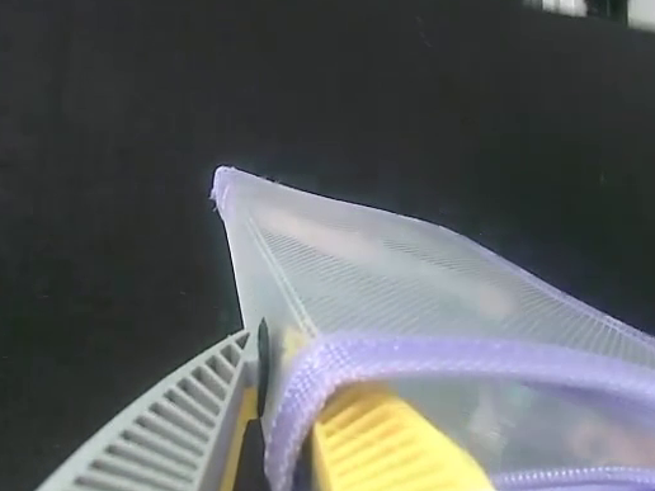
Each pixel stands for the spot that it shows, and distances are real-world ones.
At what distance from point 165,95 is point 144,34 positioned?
0.128 ft

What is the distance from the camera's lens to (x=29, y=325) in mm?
293

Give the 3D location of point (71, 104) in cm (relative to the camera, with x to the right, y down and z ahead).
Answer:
(-14.1, -7.8, 31.9)

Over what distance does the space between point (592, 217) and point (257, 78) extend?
0.216 metres

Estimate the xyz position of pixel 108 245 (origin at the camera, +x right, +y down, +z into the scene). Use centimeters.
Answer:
(-11.6, 0.0, 30.6)

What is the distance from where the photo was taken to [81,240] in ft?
1.001

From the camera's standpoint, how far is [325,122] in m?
0.338

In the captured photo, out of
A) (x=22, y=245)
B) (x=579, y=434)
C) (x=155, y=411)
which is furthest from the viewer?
(x=22, y=245)

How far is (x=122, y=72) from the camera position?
327 millimetres

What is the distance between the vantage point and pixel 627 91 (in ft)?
1.213

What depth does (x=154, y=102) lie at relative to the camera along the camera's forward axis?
326mm

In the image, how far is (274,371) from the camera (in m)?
0.131

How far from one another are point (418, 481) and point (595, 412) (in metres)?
0.085

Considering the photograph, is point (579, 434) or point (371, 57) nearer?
point (579, 434)

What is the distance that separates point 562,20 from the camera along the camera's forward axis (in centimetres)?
37.3

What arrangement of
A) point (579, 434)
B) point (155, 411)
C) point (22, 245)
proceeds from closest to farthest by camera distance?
point (155, 411)
point (579, 434)
point (22, 245)

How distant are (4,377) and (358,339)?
24.2cm

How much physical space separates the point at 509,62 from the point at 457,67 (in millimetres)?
34

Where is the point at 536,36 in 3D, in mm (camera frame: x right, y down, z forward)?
(132, -133, 369)

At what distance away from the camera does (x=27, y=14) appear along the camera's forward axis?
0.326 m

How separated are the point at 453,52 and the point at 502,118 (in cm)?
5.1
